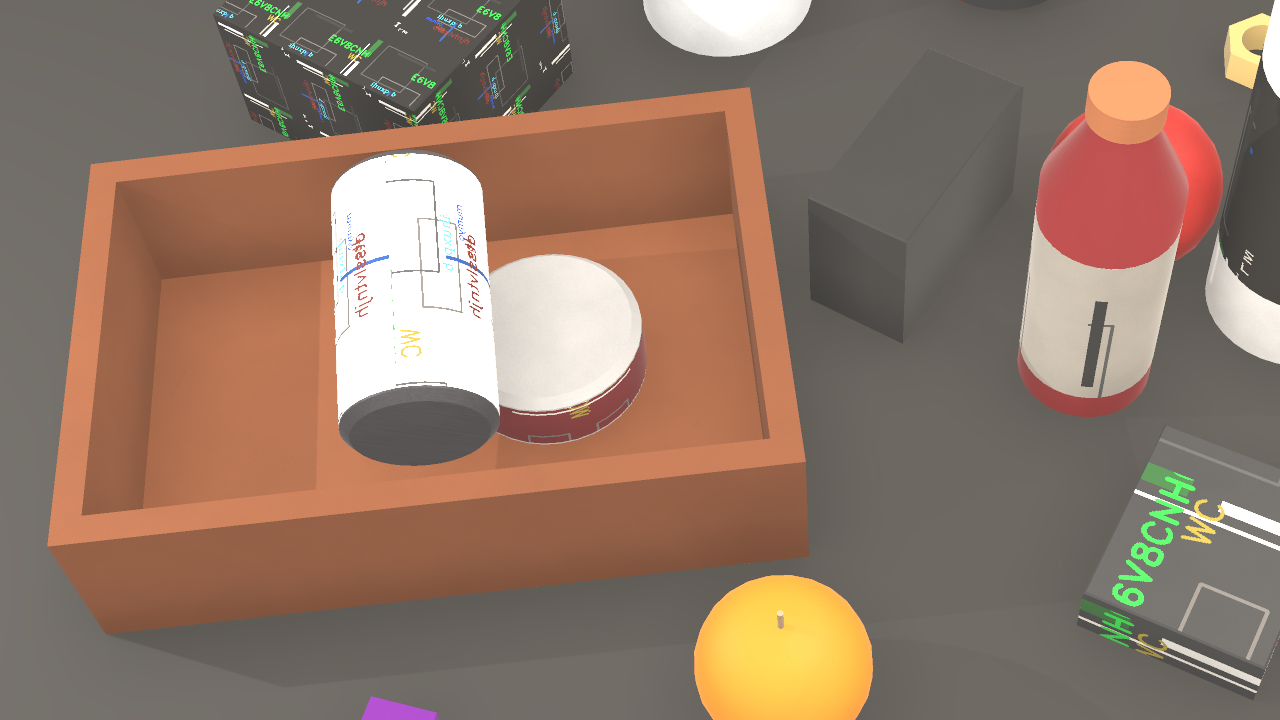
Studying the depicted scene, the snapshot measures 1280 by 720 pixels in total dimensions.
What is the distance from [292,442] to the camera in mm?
877

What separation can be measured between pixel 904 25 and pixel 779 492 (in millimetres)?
320

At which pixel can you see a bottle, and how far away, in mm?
(1103, 247), 757 mm

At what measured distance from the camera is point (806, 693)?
72.9cm

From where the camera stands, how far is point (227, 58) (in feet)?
3.362

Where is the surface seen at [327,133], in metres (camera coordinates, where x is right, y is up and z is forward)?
(-0.153, 0.111, 0.957)

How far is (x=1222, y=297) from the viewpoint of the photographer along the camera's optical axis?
859 mm

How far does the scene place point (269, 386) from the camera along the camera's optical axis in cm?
89.6

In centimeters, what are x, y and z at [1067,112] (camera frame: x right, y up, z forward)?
(20.8, 12.0, 95.3)

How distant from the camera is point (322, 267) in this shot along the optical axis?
3.064 ft

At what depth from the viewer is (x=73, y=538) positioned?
77.2cm

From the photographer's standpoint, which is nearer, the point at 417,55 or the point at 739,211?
the point at 739,211

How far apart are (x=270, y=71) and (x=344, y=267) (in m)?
0.170

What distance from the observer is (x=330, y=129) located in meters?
0.952

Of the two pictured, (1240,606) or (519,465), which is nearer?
(1240,606)

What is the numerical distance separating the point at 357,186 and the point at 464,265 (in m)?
0.059

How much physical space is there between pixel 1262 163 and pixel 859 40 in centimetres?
26.5

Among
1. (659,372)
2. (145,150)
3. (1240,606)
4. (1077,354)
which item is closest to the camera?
(1240,606)
